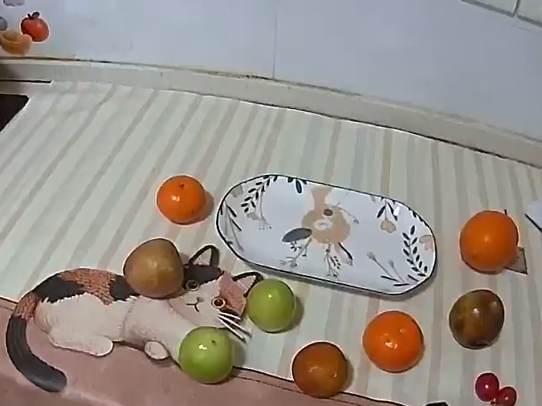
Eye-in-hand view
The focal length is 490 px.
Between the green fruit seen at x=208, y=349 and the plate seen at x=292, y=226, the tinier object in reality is the green fruit.
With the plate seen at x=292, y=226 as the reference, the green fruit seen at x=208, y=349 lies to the left in the picture.
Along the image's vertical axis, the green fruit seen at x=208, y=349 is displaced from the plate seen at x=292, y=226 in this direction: down.
